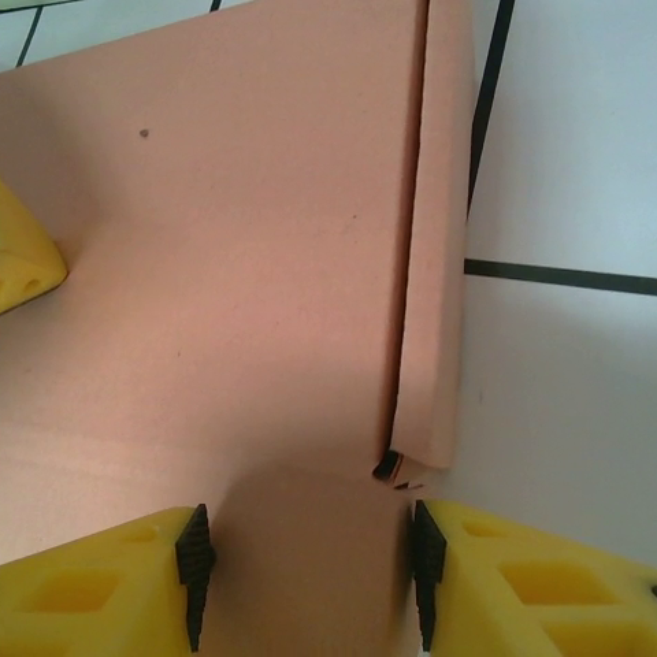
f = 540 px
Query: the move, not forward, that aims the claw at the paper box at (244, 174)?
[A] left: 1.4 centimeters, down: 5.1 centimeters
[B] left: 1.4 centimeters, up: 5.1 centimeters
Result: B
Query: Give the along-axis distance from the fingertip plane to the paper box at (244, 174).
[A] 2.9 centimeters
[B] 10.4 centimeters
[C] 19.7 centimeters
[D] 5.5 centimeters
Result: D
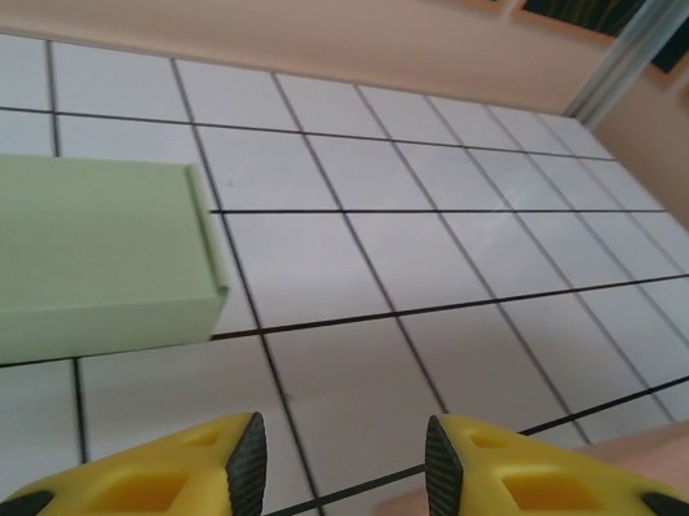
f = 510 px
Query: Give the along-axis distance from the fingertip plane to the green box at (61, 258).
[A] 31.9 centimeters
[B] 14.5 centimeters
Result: B
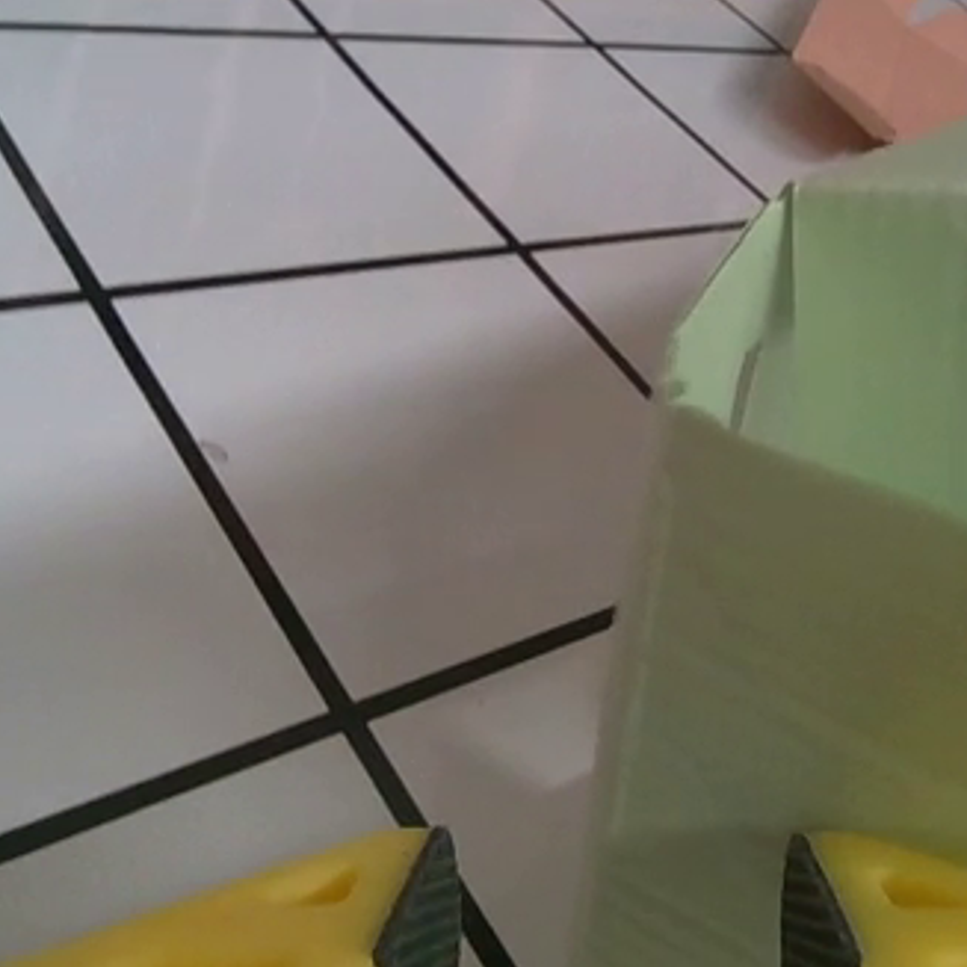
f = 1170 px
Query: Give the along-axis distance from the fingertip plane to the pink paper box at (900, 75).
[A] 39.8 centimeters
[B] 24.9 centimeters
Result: A
